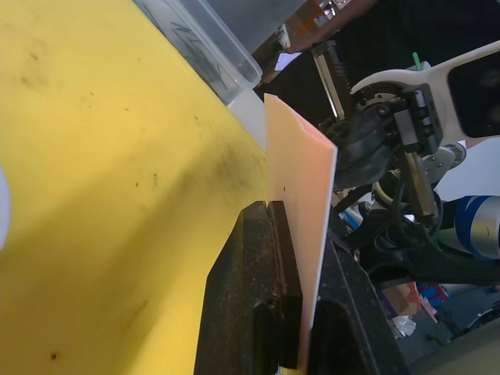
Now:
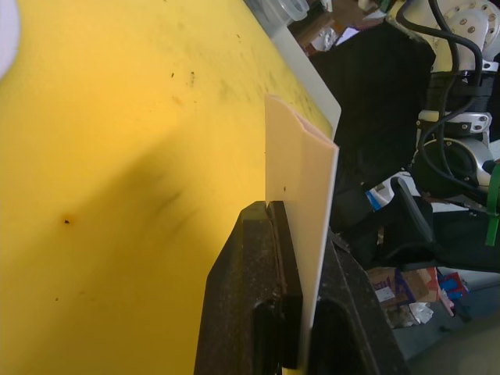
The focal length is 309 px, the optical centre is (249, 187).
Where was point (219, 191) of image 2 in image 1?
[183, 285]
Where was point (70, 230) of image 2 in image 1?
[59, 368]
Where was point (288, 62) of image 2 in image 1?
[247, 121]
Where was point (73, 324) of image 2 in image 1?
out of view
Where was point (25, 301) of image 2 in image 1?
out of view
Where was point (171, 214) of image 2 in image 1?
[142, 323]
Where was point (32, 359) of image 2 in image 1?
out of view
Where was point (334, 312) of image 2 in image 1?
on the gripper
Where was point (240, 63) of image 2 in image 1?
[199, 146]
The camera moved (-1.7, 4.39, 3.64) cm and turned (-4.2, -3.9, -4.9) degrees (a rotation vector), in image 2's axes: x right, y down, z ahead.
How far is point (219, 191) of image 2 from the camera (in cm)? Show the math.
In image 1: (183, 285)
Lens distortion: small
Without the rotation = (183, 285) rotated by (4.2, 3.9, 4.9) degrees = (199, 255)
Parallax in y = 255 - 191 = 64 px
Pixels from centre = 255 - 187 = 68 px
Depth = (focal length · move down - pixels from centre · move ahead) / parallax = (309 · 4.39 - 68 · 3.64) / 64 = (1356.51 - 247.52) / 64 = 1108.99 / 64 = 17.3 cm
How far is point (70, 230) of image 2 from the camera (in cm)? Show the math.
In image 1: (59, 368)
Lens distortion: small
Without the rotation = (59, 368) rotated by (4.2, 3.9, 4.9) degrees = (80, 318)
Parallax in y = 318 - 230 = 88 px
Pixels from centre = 318 - 187 = 131 px
Depth = (focal length · move down - pixels from centre · move ahead) / parallax = (309 · 4.39 - 131 · 3.64) / 88 = (1356.51 - 476.84) / 88 = 879.67 / 88 = 10.0 cm
